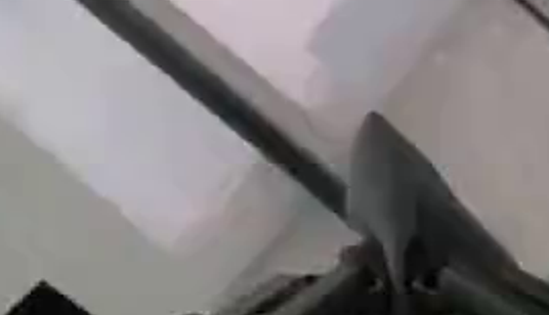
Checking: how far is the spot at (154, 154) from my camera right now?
1.991 meters

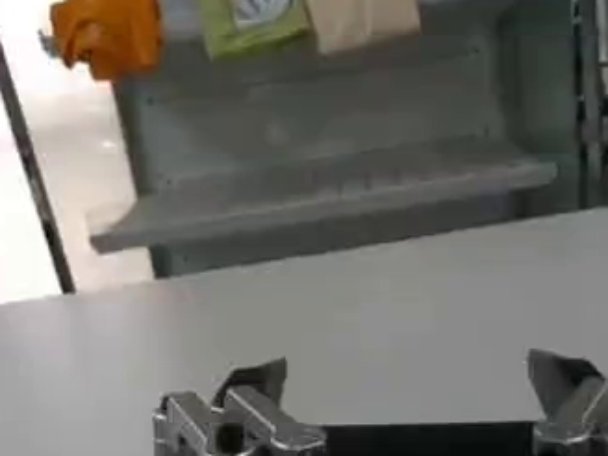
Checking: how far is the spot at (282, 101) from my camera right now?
1.515 meters

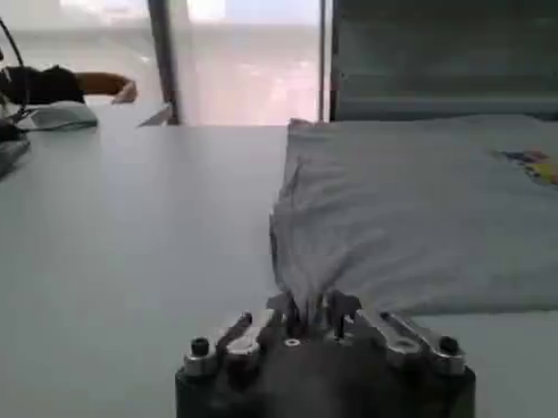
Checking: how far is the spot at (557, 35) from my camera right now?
1.335 meters

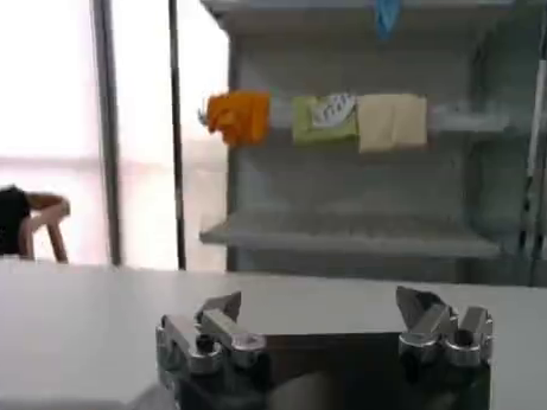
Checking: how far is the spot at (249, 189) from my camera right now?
1.601 meters

